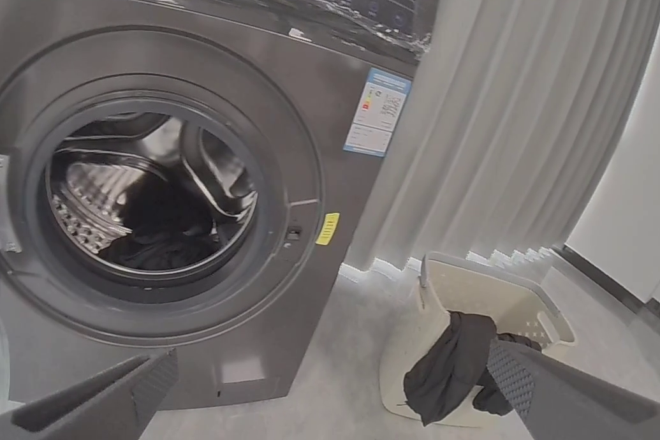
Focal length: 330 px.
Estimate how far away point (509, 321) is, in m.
0.820
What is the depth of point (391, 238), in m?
1.254
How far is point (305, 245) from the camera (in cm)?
48.1
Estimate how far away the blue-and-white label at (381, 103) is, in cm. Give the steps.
Physical size ≈ 10.9 cm
Edge pixels: (364, 153), (392, 74)
Size in pixels = √((392 − 364)² + (153 − 74)²) = 84 px
Depth = focal length × physical size ÷ size in pixels = 330 × 10.9 ÷ 84 = 42.8 cm
